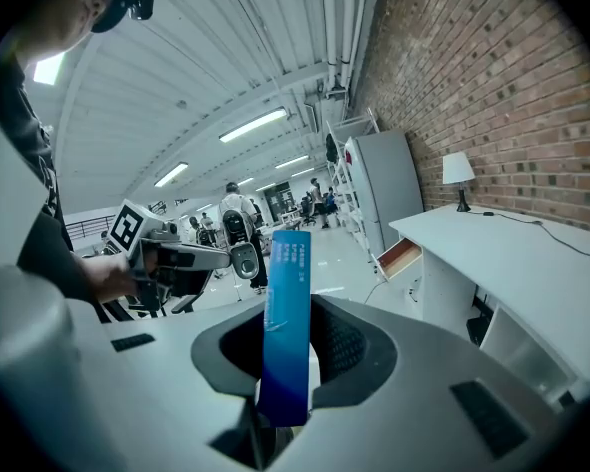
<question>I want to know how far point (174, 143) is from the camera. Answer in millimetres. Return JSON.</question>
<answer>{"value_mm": 2059}</answer>
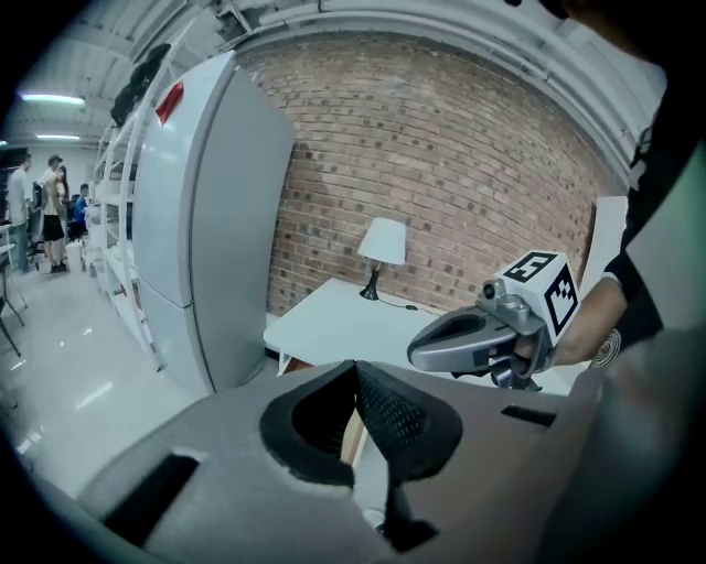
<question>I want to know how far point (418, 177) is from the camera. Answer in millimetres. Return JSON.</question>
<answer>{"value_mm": 739}</answer>
